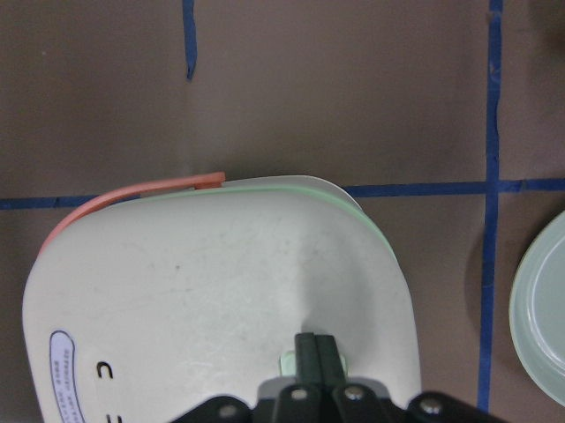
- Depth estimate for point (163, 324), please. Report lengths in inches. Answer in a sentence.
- Looking through the camera, point (163, 324) is about 7.3 inches away.
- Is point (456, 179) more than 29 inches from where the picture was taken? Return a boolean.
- False
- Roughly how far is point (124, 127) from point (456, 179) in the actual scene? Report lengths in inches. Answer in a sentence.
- Going straight from point (124, 127) to point (456, 179) covers 11.3 inches.
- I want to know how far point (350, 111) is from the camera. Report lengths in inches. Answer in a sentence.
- The estimated depth of point (350, 111) from the camera is 13.3 inches.
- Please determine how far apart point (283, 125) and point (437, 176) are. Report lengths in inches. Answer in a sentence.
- Taking depth into account, point (283, 125) and point (437, 176) are 5.3 inches apart.
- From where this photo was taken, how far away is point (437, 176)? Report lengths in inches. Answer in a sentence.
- Point (437, 176) lies at roughly 13.3 inches from the camera.
